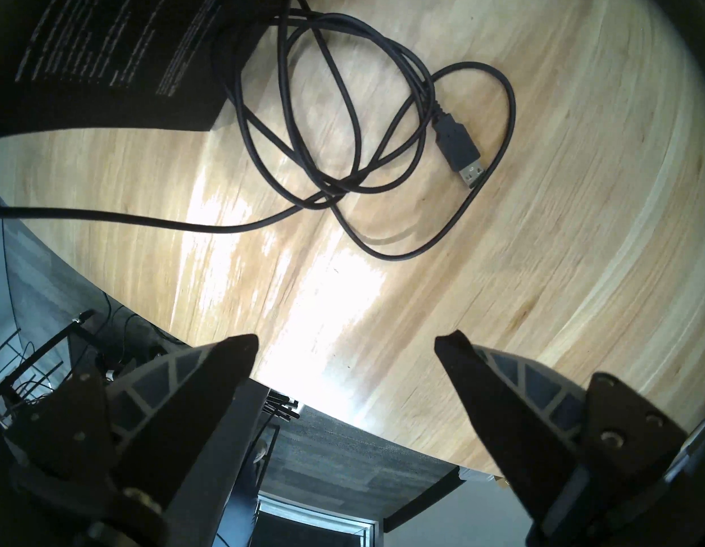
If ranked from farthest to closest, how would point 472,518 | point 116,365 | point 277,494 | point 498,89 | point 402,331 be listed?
1. point 277,494
2. point 472,518
3. point 116,365
4. point 402,331
5. point 498,89

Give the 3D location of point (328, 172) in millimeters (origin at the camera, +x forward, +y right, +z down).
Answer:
(150, -13, -56)

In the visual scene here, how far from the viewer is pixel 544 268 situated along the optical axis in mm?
167

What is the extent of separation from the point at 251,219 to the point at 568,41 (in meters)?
0.210

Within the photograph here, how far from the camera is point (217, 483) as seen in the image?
0.316 metres

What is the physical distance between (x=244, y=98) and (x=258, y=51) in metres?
0.025

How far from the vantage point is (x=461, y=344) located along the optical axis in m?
0.098

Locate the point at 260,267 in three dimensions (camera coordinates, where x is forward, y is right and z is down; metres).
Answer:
(0.174, -0.059, -0.004)

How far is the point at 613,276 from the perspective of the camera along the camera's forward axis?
0.167 m

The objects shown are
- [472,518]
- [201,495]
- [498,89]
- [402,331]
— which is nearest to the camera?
[498,89]

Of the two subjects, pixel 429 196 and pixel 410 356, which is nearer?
pixel 429 196

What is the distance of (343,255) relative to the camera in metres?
0.169

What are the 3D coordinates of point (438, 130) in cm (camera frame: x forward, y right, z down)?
(13.3, 4.4, -7.2)

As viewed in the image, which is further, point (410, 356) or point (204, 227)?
point (410, 356)

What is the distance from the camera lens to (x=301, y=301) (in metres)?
0.183

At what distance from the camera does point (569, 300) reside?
0.175 m

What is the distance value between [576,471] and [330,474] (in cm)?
185.0

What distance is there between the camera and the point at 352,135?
14.1cm

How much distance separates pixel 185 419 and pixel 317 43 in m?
0.167

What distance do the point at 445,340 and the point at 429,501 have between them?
194.5 cm

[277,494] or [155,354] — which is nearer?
[155,354]

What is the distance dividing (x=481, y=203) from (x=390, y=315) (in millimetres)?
89

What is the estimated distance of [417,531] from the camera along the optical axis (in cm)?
141.4
